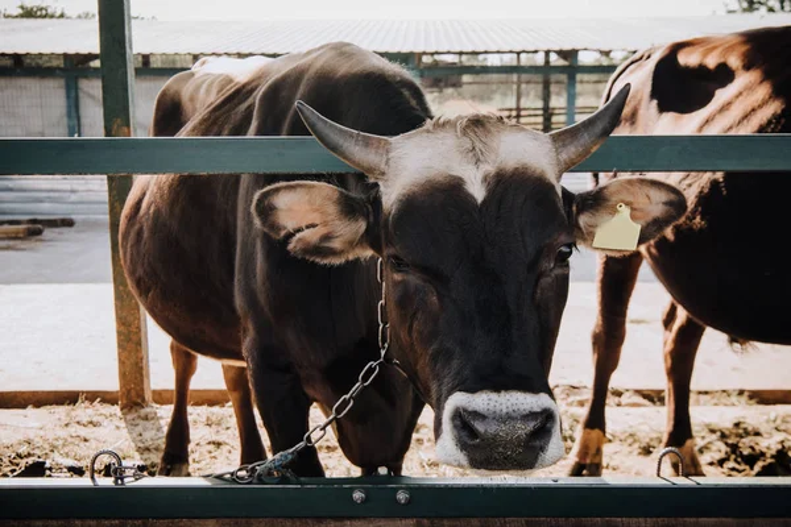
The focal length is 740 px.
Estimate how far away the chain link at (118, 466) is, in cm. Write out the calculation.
Endpoints: (88, 473), (146, 473)
Real size: about 15.9 cm
Size in the image = 146 - 88 = 58 px
Distance = focal length * real size / size in the image = 740 * 15.9 / 58 = 202.9 cm
